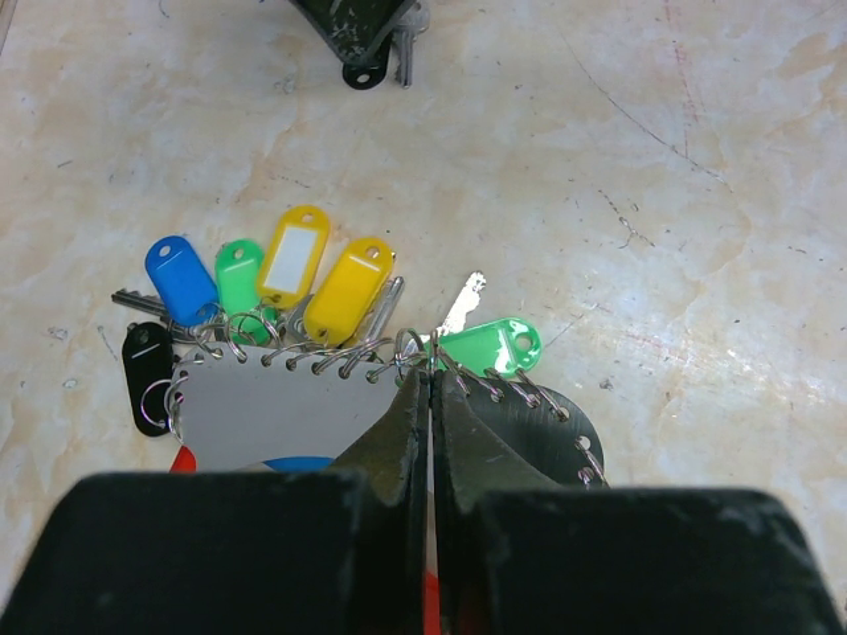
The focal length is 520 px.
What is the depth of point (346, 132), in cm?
23.8
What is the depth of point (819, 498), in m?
0.166
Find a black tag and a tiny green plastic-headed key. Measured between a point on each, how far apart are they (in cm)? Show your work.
Black tag: pixel (148, 349), depth ≈ 21.1 cm
Tiny green plastic-headed key: pixel (504, 344), depth ≈ 19.2 cm
Gap in the image plane ≈ 14.4 cm
Depth gap = 21.1 - 19.2 = 1.9 cm
Distance = √(gap in the image plane² + depth gap²) = √(14.4² + 1.9²) = 14.5 cm
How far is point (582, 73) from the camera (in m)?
0.231
